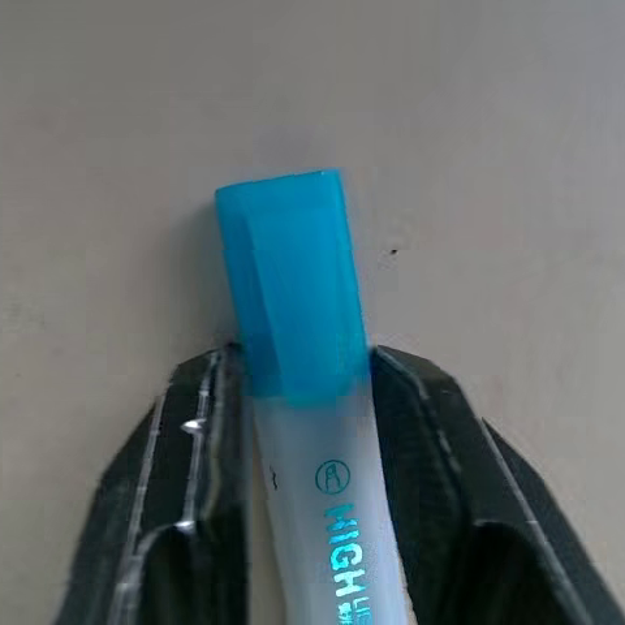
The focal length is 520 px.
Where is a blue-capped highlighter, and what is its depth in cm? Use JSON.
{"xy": [288, 259], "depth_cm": 8.7}
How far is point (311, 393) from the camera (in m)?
0.090
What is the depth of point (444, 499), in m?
0.063
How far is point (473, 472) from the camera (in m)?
0.063
